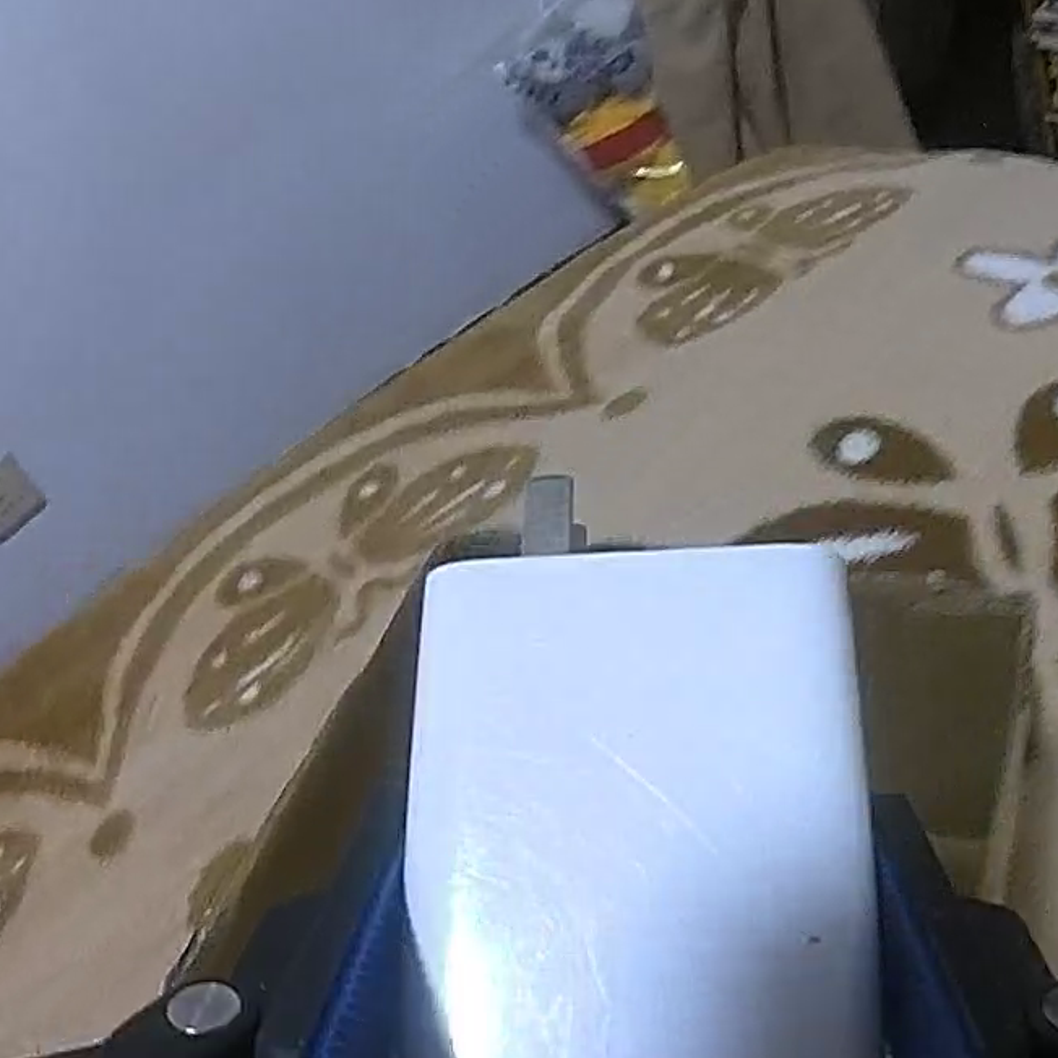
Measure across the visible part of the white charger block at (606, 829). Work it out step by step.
True size ≈ 4.8 cm
Endpoints: (406, 837), (866, 819)
Size in pixels = sqrt((866 - 406)^2 + (837 - 819)^2) = 460 px
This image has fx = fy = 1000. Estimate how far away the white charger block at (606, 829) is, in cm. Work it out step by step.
Depth = focal length * true size / size in pixels = 1000 * 4.8 / 460 = 10.4 cm
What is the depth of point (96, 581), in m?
1.158
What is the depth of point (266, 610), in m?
0.442
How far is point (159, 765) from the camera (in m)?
0.381
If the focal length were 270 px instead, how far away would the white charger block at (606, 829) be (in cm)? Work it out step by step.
Depth = focal length * true size / size in pixels = 270 * 4.8 / 460 = 2.8 cm
